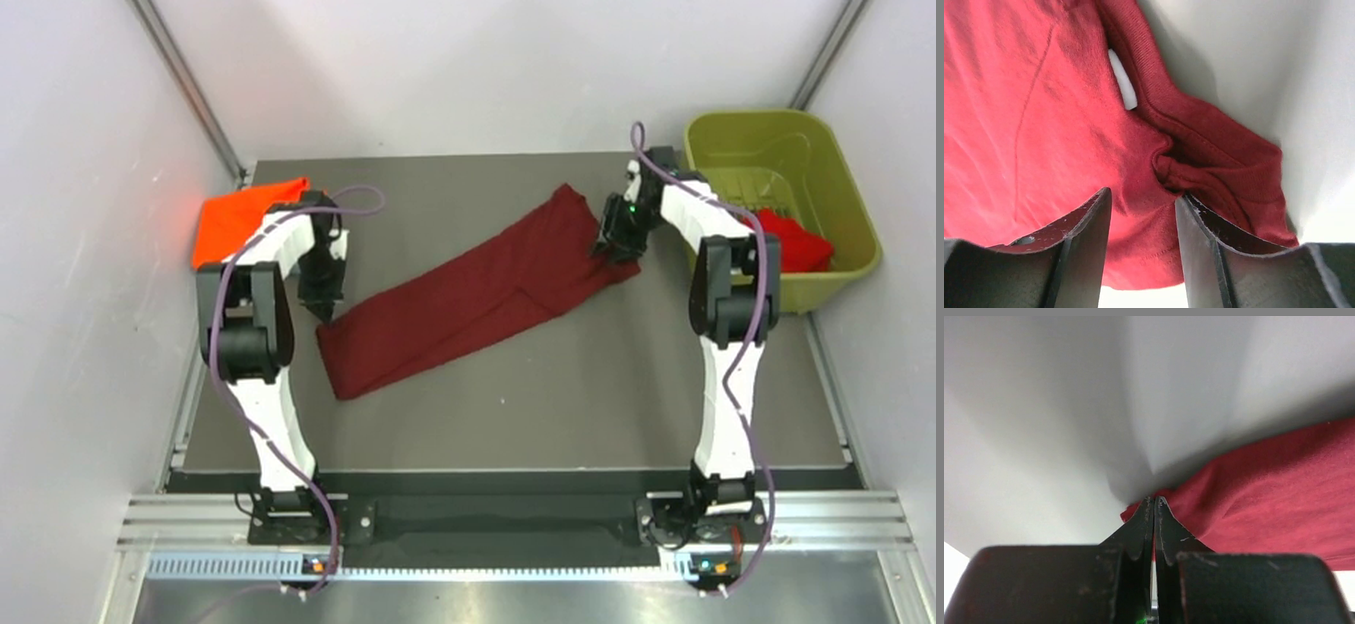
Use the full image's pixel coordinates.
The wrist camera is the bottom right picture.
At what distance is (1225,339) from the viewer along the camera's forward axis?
92mm

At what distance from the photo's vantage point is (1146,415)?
4.73 inches

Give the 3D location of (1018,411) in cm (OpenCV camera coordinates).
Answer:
(-6.7, -2.9, 12.5)

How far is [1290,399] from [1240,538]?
4.54 inches

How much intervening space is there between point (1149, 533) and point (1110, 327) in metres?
0.077

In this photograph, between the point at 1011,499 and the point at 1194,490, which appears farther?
the point at 1011,499

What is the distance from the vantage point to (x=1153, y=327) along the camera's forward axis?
9.1 cm

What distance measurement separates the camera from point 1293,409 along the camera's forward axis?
4.40 inches

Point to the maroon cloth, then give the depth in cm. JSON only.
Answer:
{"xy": [1265, 489], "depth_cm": 13.2}

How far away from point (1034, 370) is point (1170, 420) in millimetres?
64

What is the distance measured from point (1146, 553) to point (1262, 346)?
0.085 m

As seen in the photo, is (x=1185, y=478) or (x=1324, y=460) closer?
(x=1324, y=460)

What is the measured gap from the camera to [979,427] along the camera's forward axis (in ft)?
0.441

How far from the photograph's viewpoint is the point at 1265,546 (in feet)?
0.636

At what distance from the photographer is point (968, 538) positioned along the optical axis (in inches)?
9.72

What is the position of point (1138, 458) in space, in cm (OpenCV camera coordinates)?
(-0.8, -0.7, 14.3)

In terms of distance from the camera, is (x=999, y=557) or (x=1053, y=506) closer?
(x=999, y=557)

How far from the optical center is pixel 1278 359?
96 mm
